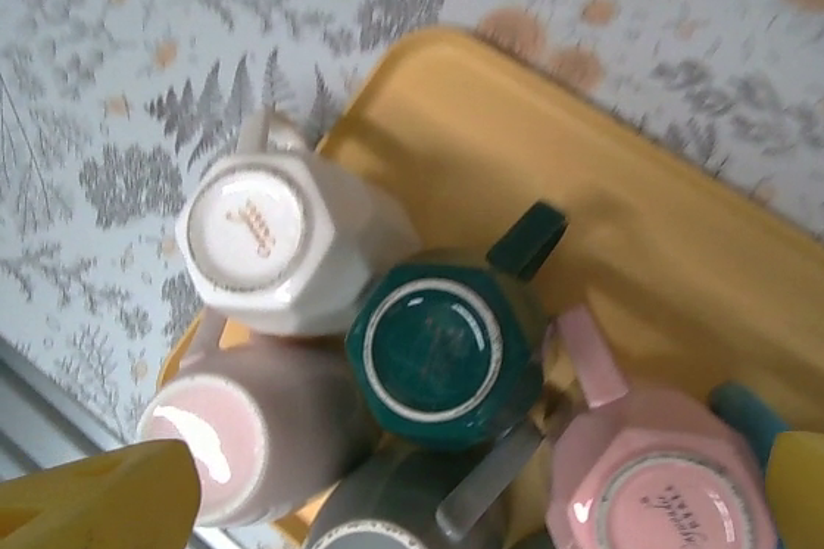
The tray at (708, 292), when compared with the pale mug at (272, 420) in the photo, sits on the right.
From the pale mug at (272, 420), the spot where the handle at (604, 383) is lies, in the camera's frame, 12 cm to the right, 1 cm up and 0 cm forward.
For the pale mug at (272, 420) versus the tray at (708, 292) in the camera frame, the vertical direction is down.
